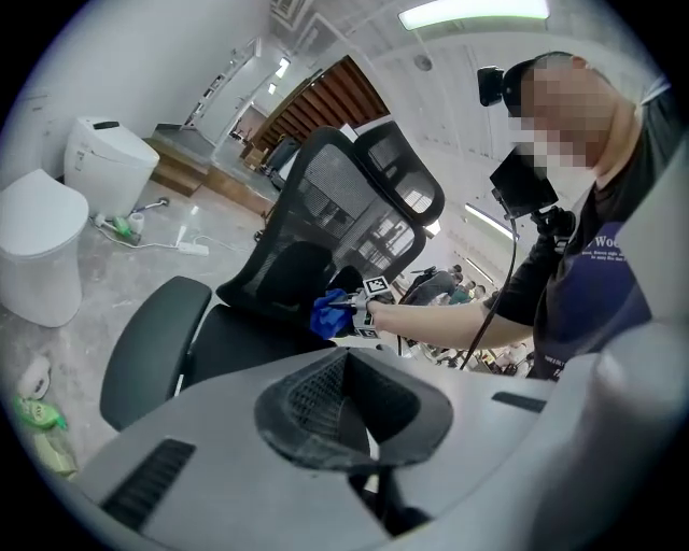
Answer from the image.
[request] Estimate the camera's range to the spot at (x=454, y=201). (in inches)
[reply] 137.4
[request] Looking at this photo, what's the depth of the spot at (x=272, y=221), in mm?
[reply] 349
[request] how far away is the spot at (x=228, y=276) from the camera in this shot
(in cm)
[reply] 101.4
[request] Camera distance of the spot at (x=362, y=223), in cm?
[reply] 47.1
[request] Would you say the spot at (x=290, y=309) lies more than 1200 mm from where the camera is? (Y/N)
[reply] N.
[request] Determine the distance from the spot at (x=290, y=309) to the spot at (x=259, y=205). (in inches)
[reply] 84.8
